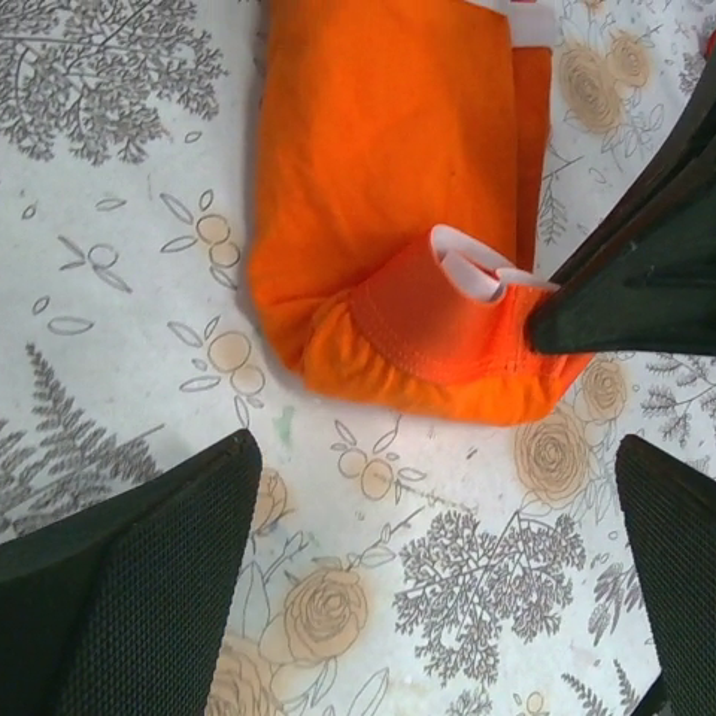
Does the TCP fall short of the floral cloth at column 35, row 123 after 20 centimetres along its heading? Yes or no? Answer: No
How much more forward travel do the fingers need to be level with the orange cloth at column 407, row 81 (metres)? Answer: 0.113 metres
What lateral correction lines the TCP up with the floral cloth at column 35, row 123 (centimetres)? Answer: Left 10.7 centimetres
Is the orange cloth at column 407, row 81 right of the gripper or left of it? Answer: Left
